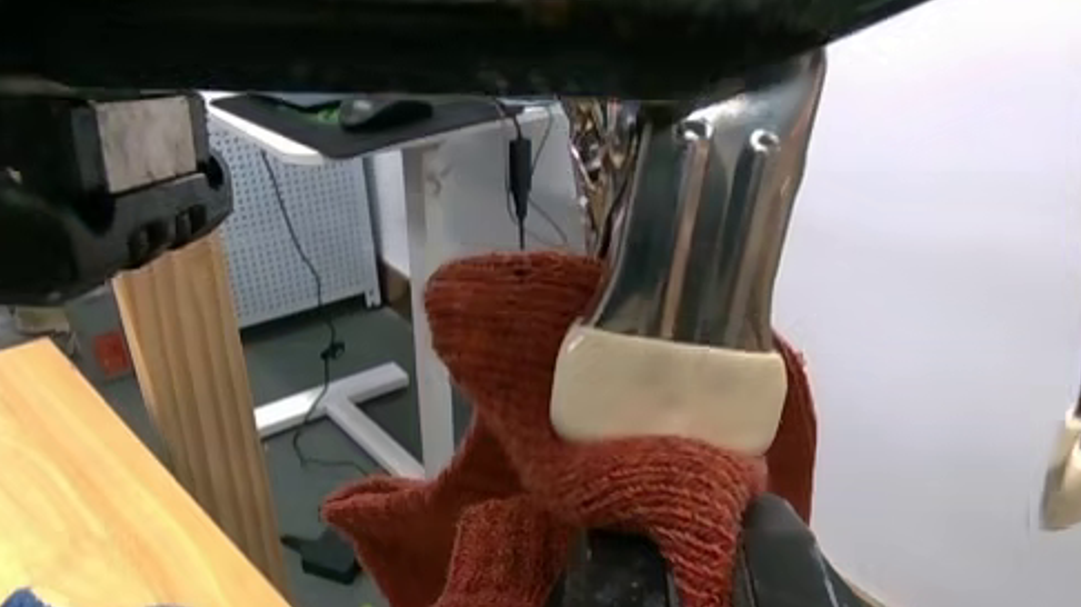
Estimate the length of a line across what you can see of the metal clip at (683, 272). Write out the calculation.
Real size ≈ 2.9 cm
Opposite edges: (662, 435), (705, 104)
Size in the image = √((705 − 662)² + (435 − 104)²) = 334 px
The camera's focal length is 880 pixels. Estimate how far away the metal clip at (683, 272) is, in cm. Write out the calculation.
Depth = focal length × real size ÷ size in the image = 880 × 2.9 ÷ 334 = 7.6 cm
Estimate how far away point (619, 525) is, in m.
0.075
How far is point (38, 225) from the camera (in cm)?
9.3
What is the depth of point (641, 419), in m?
0.080
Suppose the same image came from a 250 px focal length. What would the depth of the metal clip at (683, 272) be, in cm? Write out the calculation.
Depth = focal length × real size ÷ size in the image = 250 × 2.9 ÷ 334 = 2.2 cm
